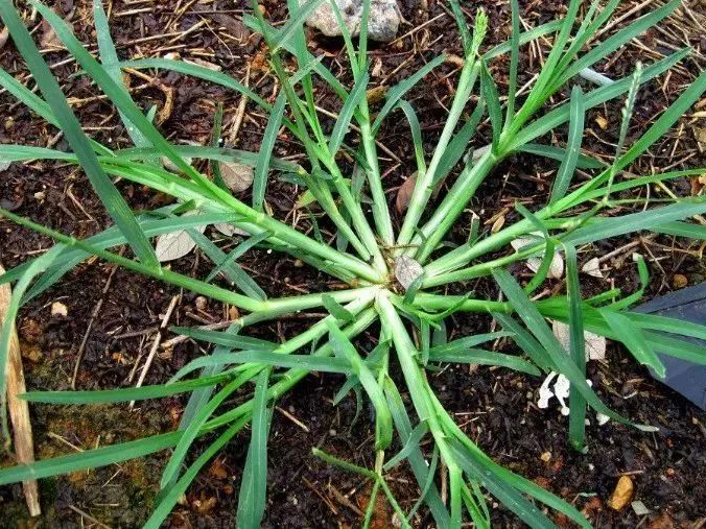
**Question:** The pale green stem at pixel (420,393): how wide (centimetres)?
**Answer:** about 0.7 cm

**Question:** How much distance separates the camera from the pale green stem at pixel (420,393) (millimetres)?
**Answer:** about 379 mm

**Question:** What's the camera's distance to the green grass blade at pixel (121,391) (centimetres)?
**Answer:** about 33.0 cm

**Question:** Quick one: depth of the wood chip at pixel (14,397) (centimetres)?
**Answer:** about 40.6 cm

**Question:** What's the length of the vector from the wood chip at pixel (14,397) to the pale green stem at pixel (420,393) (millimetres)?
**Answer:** about 154 mm

